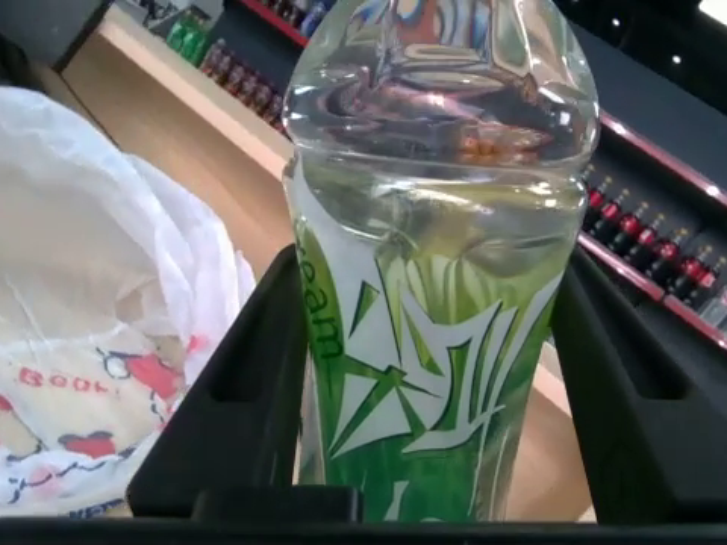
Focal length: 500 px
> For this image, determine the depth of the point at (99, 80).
71.2 centimetres.
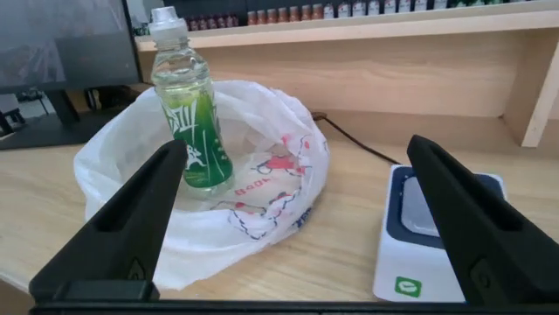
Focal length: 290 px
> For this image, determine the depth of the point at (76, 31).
59.5 centimetres.
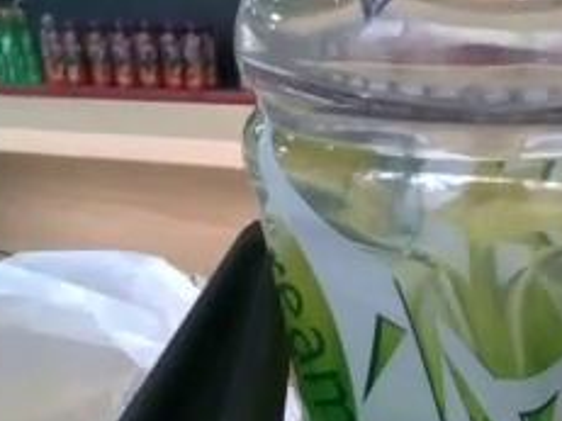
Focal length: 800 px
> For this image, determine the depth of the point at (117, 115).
71.0 centimetres.
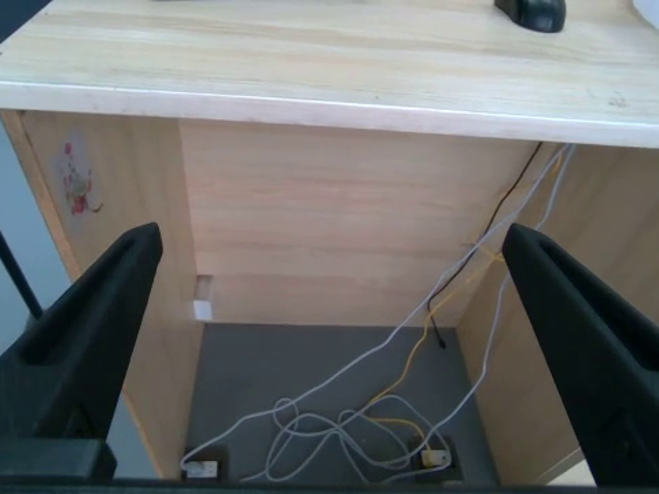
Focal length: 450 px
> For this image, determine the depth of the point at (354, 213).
102.2 centimetres.
